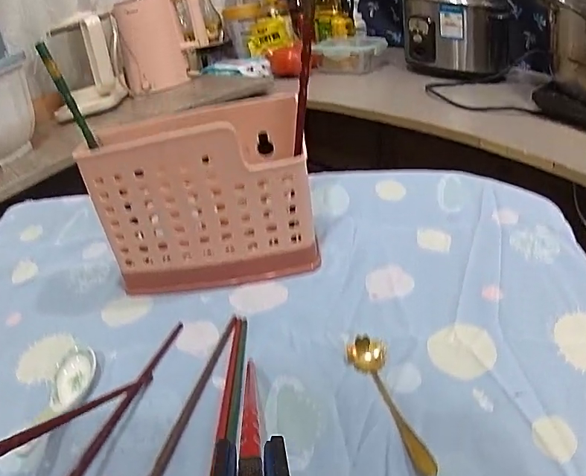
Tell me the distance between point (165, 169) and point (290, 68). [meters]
0.732m
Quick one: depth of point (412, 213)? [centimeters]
46.8cm
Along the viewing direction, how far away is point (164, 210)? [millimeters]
371mm
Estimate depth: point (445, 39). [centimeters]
88.6cm
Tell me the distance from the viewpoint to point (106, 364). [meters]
0.335m
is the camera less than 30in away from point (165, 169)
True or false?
true
